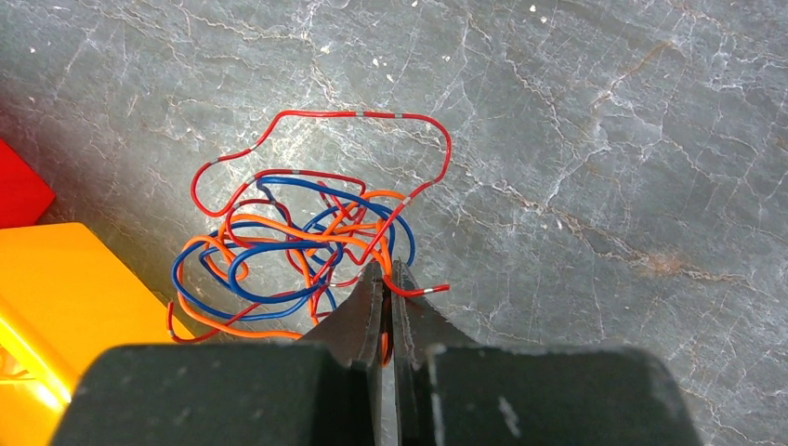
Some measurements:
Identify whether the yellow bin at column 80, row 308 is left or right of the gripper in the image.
Left.
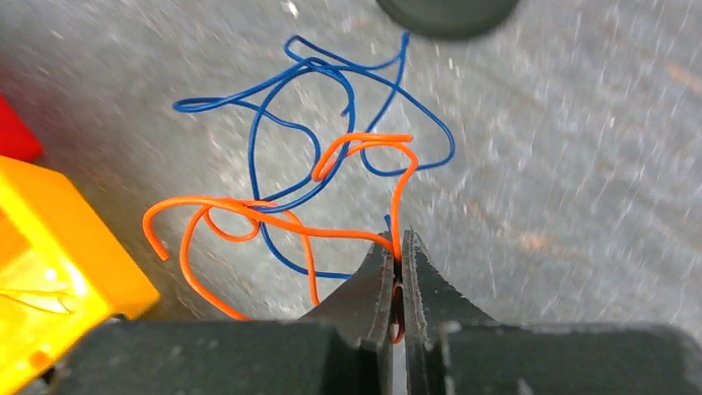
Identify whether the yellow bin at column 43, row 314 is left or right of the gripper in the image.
Left.
